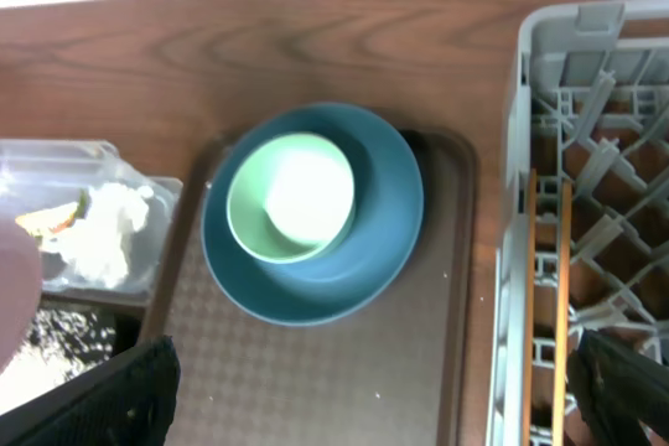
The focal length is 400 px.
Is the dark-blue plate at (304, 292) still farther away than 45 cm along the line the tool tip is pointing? No.
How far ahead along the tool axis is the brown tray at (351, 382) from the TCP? 17.9 cm.
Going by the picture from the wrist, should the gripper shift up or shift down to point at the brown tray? Down.
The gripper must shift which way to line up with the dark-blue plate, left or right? Left.
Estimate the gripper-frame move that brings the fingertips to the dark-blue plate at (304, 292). 5.9 cm left / 14.0 cm down / 23.3 cm forward.
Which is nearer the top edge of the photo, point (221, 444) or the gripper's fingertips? The gripper's fingertips.
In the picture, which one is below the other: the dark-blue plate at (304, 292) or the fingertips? The fingertips.
